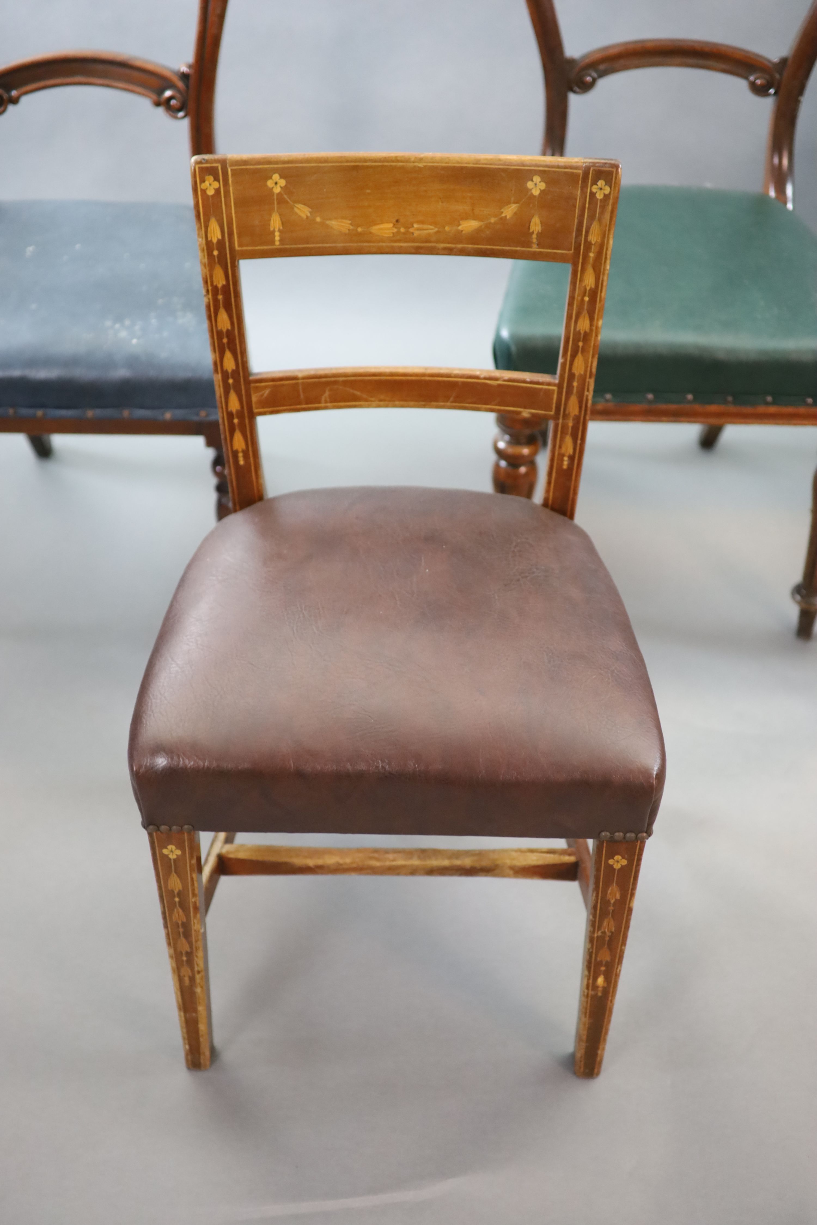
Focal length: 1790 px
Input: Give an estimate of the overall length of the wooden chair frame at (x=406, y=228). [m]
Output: Roughly 0.90 m.
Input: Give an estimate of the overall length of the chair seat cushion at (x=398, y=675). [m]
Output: Roughly 0.45 m.
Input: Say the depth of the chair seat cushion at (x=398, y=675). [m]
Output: The camera is 1.60 m from the chair seat cushion at (x=398, y=675).
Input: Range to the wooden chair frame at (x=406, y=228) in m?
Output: Roughly 1.72 m from the viewpoint.
